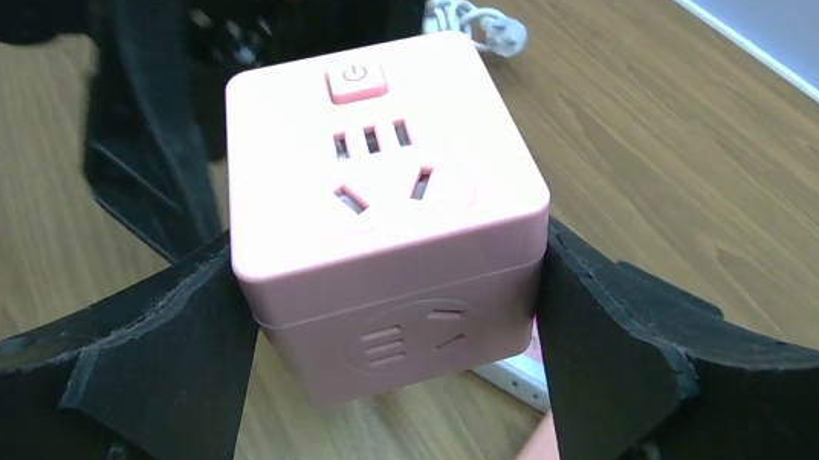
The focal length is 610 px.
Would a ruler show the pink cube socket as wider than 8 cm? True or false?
False.

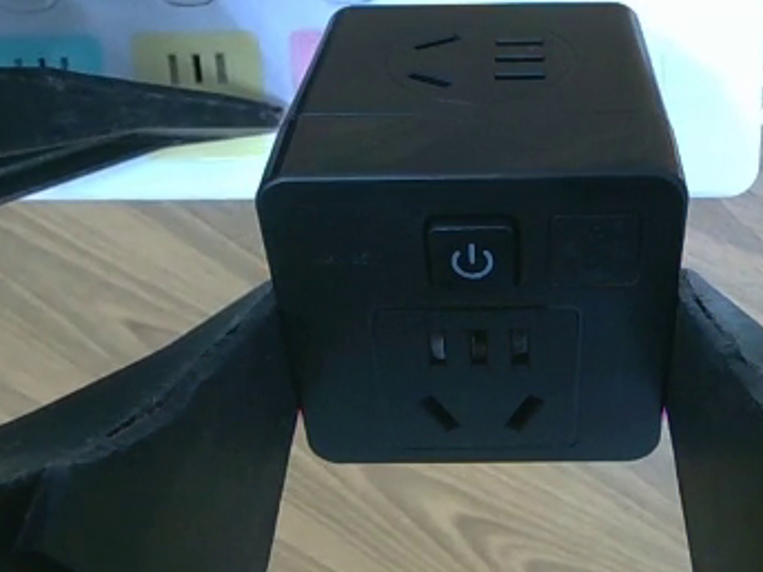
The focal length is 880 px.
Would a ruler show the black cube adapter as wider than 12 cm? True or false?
False.

